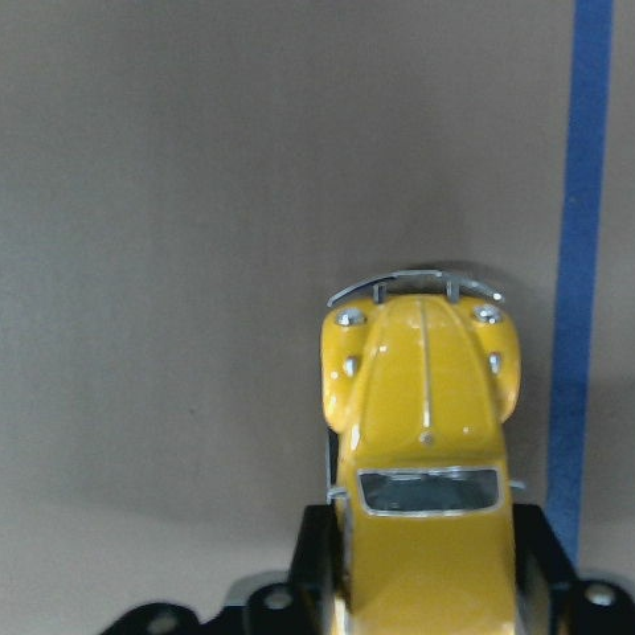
From the fingertips, how would one move along the gripper's axes to arrive at the car near x=421, y=343? 0.3 cm to the left, 5.4 cm up, 1.6 cm back
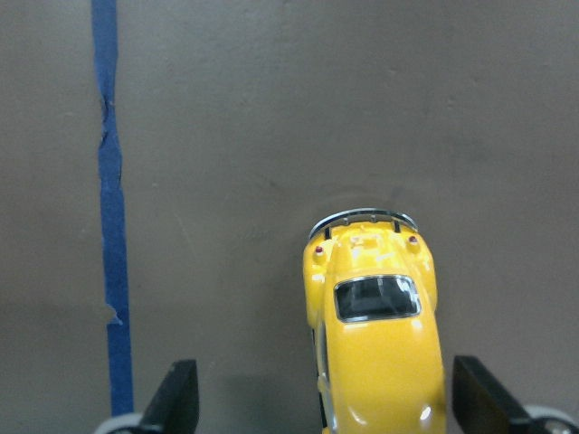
From the fingertips, how would one move along the gripper's axes to arrive at the car near x=368, y=266? 1.4 cm to the right, 4.3 cm up, 1.3 cm back
